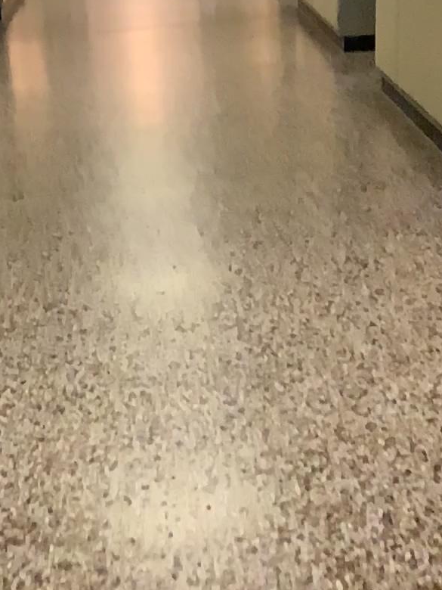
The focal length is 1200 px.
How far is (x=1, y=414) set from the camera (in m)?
3.37

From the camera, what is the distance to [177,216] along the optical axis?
4.98 m

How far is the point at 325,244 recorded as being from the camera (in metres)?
4.58

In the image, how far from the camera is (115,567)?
8.59 feet

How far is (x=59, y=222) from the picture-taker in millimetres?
4986

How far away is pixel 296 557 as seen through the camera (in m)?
2.62

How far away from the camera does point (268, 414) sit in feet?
10.8
